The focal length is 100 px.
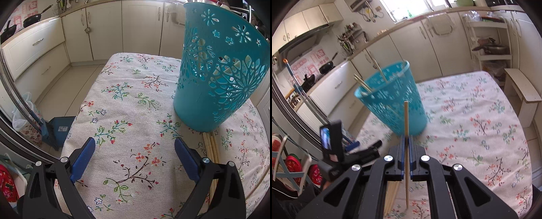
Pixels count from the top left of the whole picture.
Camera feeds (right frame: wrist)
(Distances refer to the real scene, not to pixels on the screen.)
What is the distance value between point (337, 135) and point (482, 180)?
0.27 meters

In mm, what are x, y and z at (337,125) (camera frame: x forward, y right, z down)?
(163, -130, 23)

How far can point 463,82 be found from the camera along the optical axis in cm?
30.8

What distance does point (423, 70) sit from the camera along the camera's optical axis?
42.71 inches

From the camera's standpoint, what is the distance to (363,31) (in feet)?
4.06

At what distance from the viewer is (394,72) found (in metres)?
0.25

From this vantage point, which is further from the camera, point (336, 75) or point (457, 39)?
point (336, 75)

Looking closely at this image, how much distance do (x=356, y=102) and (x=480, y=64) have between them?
1509 mm

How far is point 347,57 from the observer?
1.50m

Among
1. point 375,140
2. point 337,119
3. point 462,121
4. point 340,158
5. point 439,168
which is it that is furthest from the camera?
point 337,119

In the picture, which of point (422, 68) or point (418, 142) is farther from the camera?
point (422, 68)

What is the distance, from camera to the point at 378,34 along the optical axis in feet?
3.27

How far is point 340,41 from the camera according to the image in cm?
127.4

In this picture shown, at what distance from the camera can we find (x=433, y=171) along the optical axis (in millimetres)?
63

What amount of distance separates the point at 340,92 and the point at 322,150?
1.17 meters

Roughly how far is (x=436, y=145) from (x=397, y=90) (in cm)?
14.3

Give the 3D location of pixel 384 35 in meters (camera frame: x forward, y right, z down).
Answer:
(0.862, -0.244, -0.830)
